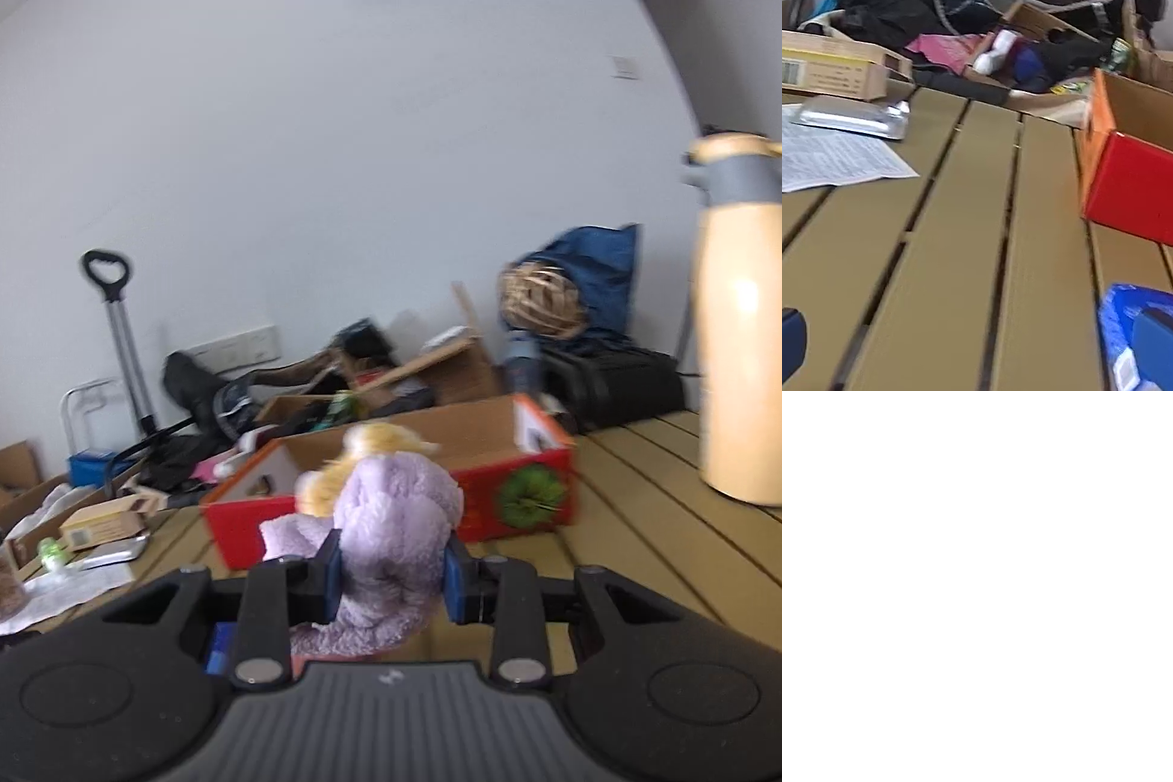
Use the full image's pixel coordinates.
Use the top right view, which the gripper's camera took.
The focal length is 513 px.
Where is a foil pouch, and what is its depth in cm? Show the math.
Position in the image: (852, 117)
Endpoints: (801, 105), (907, 123)
Size in the image = √((907 - 801)² + (123 - 105)²) = 108 px
Real size ≈ 9.7 cm
Distance = focal length × real size / size in the image = 513 × 9.7 / 108 = 46.1 cm
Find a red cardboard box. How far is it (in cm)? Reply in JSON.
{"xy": [1168, 189], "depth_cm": 35.4}
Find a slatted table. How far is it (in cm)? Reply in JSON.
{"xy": [839, 265], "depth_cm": 26.8}
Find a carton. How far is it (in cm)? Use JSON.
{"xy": [832, 69], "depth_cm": 46.4}
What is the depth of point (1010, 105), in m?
0.606
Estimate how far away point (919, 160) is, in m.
0.405
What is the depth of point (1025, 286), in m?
0.292
